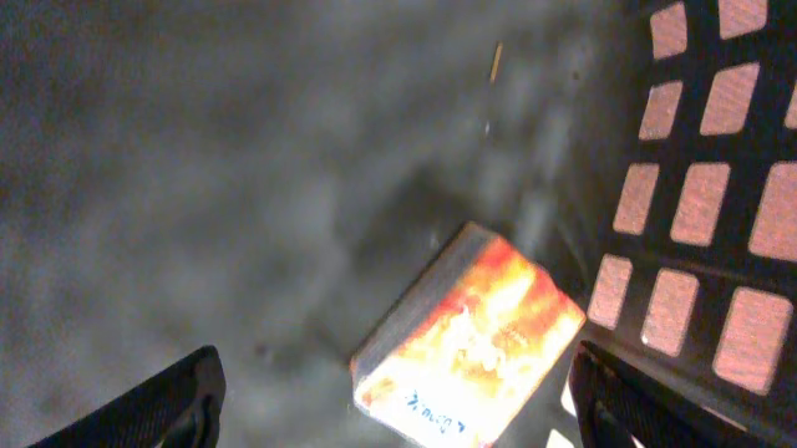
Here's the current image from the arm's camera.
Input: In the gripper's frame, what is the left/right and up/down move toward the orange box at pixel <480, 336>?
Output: Move the gripper 28 mm to the right and 23 mm down.
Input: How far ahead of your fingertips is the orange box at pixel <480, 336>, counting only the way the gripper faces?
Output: That'd be 37 mm.
